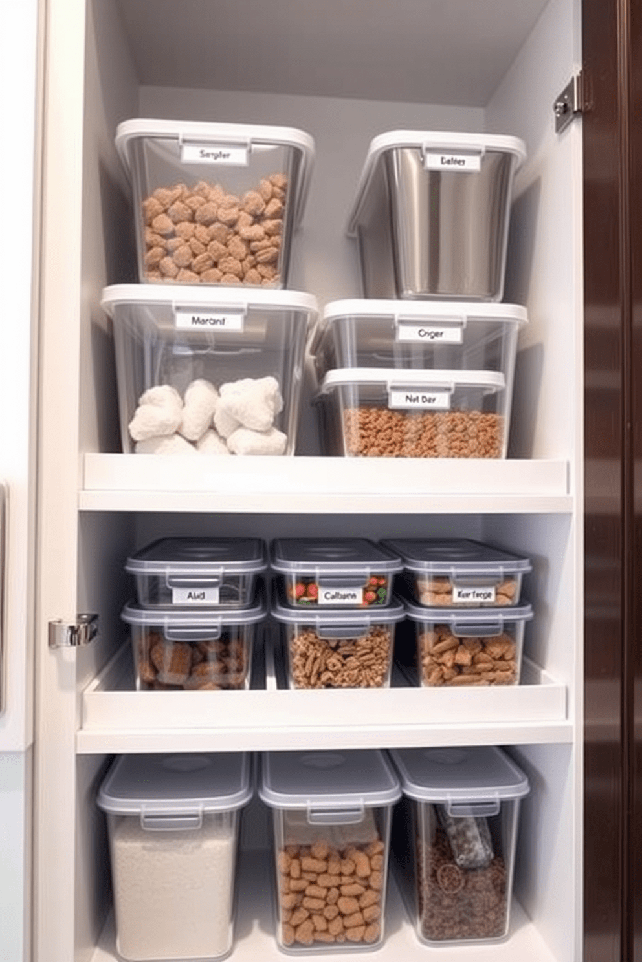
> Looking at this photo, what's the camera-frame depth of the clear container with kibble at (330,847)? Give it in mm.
approximately 993 mm
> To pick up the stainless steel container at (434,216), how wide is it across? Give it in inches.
approximately 6.7 in
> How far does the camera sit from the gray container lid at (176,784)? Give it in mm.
approximately 1020 mm
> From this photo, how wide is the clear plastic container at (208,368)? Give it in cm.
approximately 19.2 cm
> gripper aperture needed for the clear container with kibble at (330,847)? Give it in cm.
approximately 11.8 cm
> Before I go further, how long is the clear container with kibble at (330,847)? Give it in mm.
approximately 205 mm
